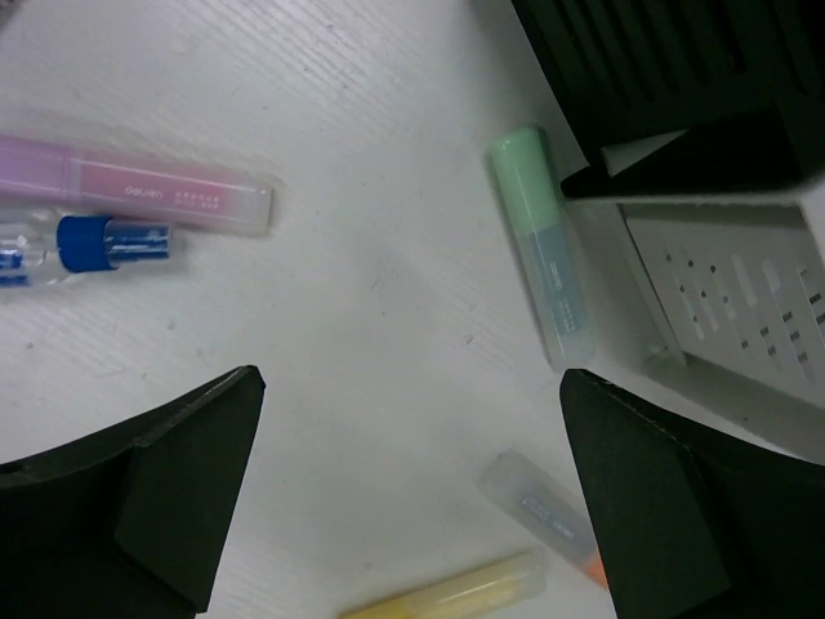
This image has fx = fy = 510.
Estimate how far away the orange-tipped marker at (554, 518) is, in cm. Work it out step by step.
Real size ≈ 2.6 cm
Edges: (539, 538), (569, 501)
Apparent size = √((569 - 539)² + (538 - 501)²) = 48 px
Distance from the camera = focal length · real size / apparent size = 510 · 2.6 / 48 = 27.6 cm
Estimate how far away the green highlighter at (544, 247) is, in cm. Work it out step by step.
Real size ≈ 2.4 cm
Edges: (519, 255), (570, 241)
Apparent size = √((570 - 519)² + (255 - 241)²) = 53 px
Distance from the camera = focal length · real size / apparent size = 510 · 2.4 / 53 = 23.1 cm
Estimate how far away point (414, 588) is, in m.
0.270
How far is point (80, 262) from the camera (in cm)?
19.4
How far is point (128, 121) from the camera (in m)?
0.208
